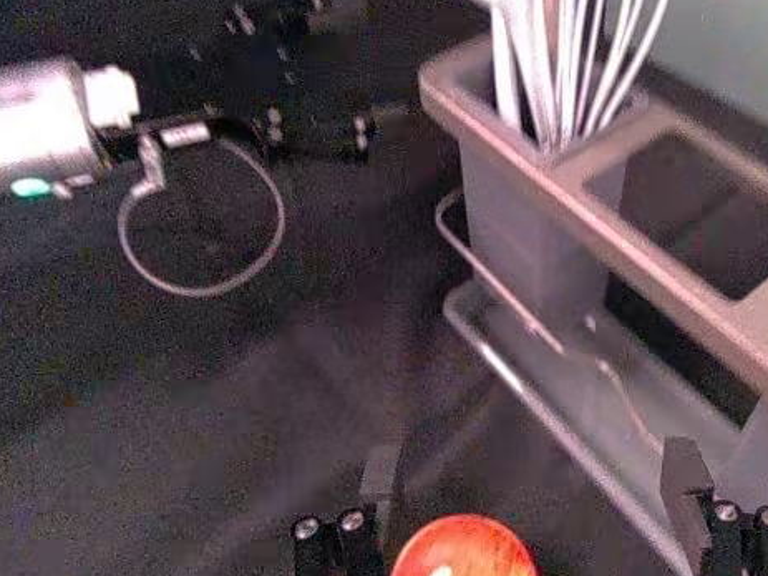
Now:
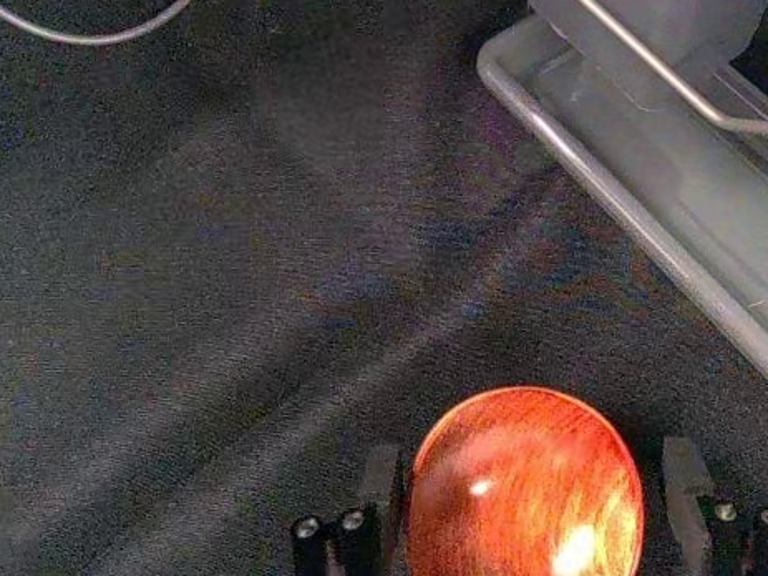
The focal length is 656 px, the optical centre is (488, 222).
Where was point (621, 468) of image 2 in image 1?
[523, 566]
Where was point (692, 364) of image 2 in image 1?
[576, 504]
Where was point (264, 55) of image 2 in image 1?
[304, 301]
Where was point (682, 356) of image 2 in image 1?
[570, 499]
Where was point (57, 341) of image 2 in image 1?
[154, 495]
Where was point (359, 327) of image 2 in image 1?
[361, 483]
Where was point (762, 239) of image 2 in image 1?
[620, 421]
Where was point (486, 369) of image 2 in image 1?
[444, 510]
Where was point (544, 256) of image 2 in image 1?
[483, 434]
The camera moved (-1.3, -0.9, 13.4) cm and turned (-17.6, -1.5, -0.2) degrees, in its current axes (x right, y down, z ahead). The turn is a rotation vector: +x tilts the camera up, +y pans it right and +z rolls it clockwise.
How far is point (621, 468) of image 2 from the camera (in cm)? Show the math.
In image 1: (523, 566)
Lens distortion: small
With the camera's turn undone = (523, 566) rotated by (17.6, 1.5, 0.2) degrees = (535, 339)
Disparity in y = 339 - 468 = -129 px
Pixels from centre = 339 - 222 = 117 px
Depth = (focal length * move down - pixels from centre * move ahead) / disparity = (656 * (-0.9) - 117 * 13.4) / (-129) = (-590.4 - 1567.8) / (-129) = -2158.2 / (-129) = 16.7 cm
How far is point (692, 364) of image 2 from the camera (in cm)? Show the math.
In image 1: (576, 504)
Lens distortion: small
With the camera's turn undone = (576, 504) rotated by (17.6, 1.5, 0.2) degrees = (586, 288)
Disparity in x = 586 - 692 = -106 px
Pixels from centre = 586 - 488 = 98 px
Depth = (focal length * move right - pixels from centre * move ahead) / disparity = (656 * (-1.3) - 98 * 13.4) / (-106) = (-852.8 - 1313.2) / (-106) = -2166 / (-106) = 20.4 cm
